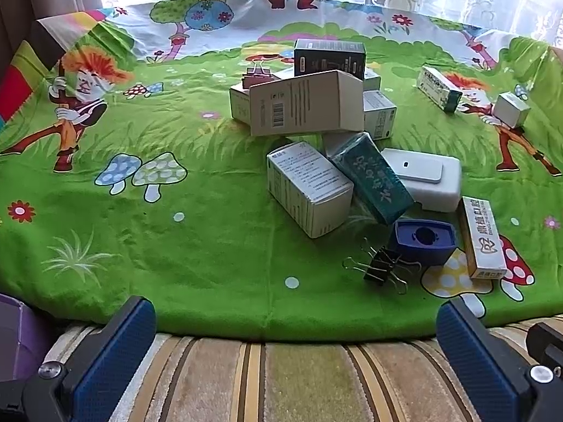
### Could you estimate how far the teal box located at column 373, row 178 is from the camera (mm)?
252 millimetres

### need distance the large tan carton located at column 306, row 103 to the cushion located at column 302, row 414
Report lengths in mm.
235 millimetres

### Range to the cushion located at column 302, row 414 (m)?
0.136 metres

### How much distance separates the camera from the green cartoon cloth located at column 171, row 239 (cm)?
26.1 centimetres

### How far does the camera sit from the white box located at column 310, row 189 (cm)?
24.9 centimetres

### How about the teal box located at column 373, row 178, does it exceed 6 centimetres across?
No

